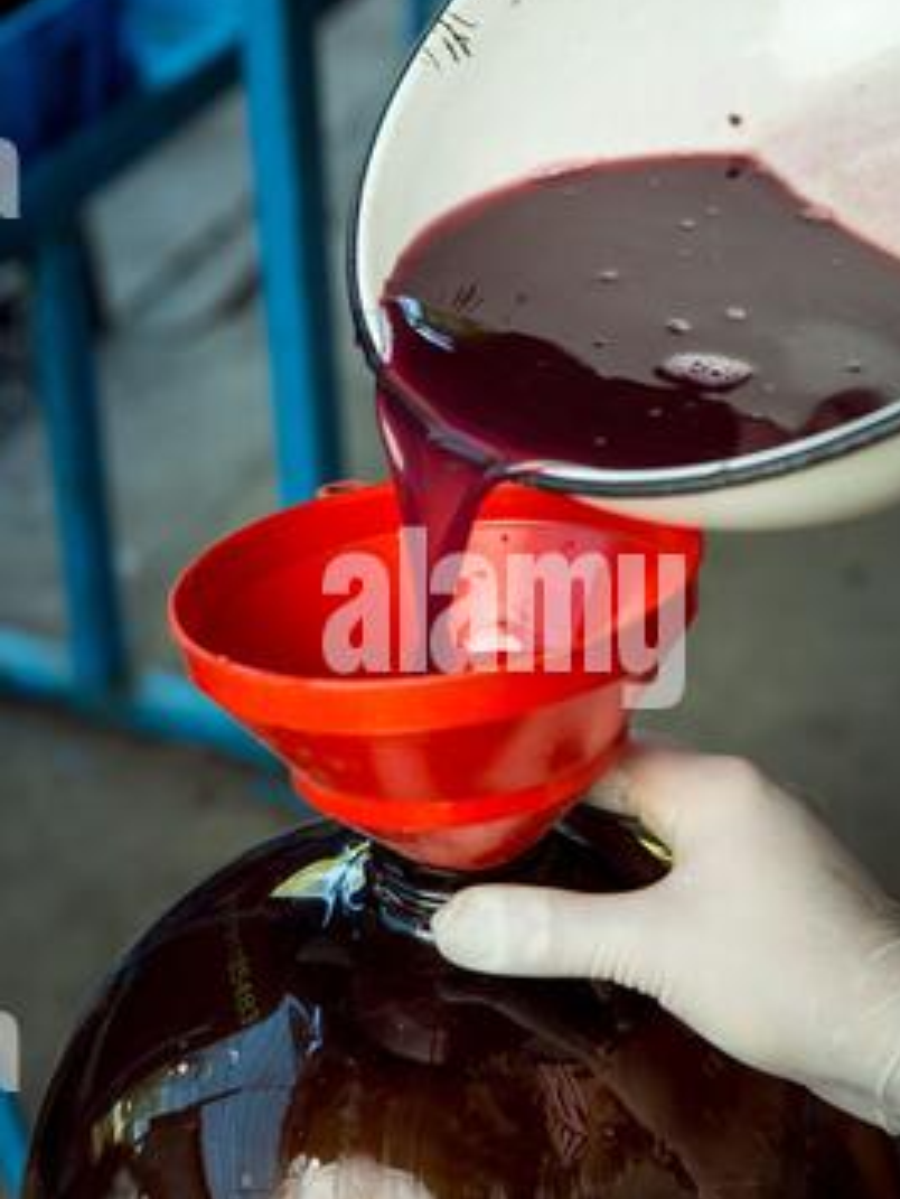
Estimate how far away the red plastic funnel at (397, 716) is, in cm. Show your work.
Opposite edges: (167, 613), (694, 613)
Real span ≈ 18.1 cm
Span in the image = 694 − 167 = 527 px
Focal length ≈ 2120 px
Depth = focal length × real span ÷ span in the image = 2120 × 18.1 ÷ 527 = 72.8 cm
